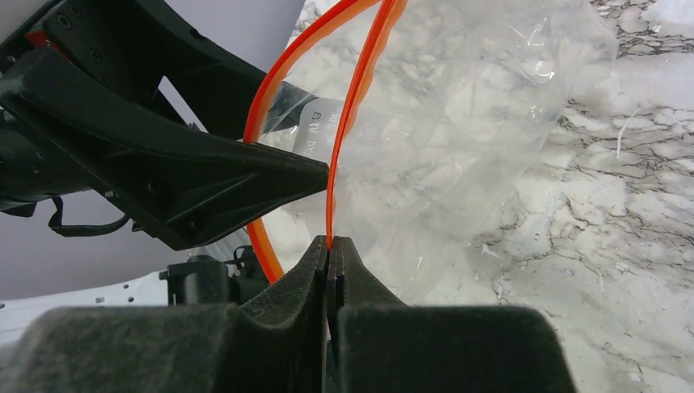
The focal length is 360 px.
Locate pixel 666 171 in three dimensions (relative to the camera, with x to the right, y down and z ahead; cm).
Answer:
(22.5, -1.9, 24.9)

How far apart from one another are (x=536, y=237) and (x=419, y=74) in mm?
226

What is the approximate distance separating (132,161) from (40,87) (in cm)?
4.2

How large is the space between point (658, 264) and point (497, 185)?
128 mm

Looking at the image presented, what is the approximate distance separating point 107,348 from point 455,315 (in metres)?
0.031

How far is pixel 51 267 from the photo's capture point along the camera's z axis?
58.0 cm

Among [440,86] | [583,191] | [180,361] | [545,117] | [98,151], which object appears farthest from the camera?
[440,86]

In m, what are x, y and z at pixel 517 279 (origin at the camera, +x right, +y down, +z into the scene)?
(0.143, 0.069, 0.301)

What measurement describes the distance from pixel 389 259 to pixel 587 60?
0.852 feet

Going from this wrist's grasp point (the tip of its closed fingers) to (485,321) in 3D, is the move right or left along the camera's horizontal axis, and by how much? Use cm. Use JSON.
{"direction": "right", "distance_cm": 1.9}

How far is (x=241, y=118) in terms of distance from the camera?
0.206 m

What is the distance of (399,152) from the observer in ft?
1.344

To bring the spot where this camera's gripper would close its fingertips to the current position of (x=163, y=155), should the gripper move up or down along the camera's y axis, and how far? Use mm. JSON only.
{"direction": "up", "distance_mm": 35}

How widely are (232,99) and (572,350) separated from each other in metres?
0.297

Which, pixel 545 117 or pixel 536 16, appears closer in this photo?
pixel 545 117

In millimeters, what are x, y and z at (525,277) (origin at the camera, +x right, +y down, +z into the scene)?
(148, 66, 297)

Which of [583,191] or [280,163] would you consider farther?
[583,191]

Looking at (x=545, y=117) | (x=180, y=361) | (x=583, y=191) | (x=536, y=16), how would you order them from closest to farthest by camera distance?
(x=180, y=361) < (x=583, y=191) < (x=545, y=117) < (x=536, y=16)

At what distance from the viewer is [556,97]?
1.010ft

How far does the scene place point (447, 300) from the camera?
1.111ft

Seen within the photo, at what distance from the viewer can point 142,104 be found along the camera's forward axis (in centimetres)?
16.9

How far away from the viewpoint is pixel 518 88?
332mm

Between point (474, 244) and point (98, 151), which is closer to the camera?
point (98, 151)

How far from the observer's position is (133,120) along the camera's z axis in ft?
0.428

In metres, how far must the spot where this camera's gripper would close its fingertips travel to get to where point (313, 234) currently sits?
0.336

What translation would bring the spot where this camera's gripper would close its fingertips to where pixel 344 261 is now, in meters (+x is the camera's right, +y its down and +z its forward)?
(0.005, 0.001, -0.040)

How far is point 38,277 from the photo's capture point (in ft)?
1.884
